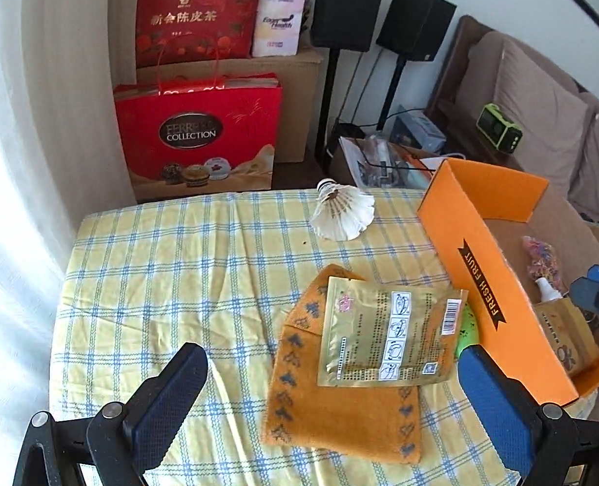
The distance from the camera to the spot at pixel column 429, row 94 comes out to 954 millimetres.
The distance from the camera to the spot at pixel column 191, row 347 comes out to 98 millimetres.
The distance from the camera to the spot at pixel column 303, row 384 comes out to 214 millimetres.
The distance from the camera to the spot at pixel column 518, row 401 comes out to 59 millimetres.
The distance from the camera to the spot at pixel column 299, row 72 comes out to 542 millimetres.
